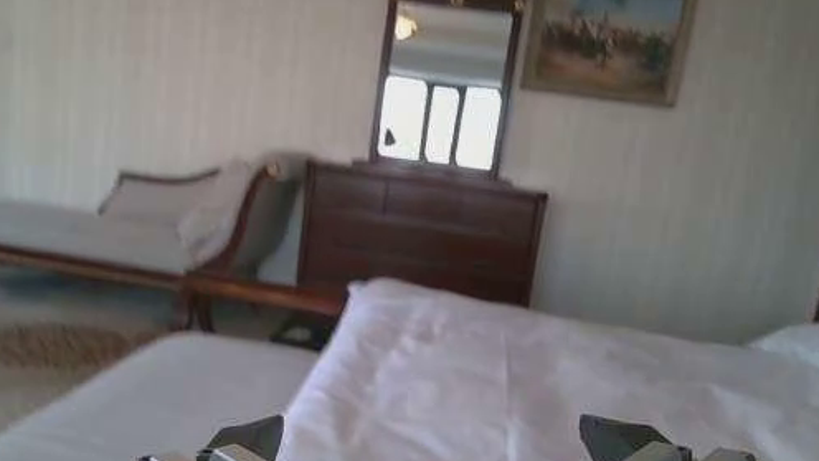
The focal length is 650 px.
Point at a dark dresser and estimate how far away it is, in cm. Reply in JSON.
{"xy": [436, 230], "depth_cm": 307.7}
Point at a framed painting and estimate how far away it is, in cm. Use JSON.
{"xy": [610, 35], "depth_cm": 325.9}
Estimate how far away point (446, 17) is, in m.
3.30
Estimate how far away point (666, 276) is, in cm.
345.3
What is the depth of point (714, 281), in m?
3.43
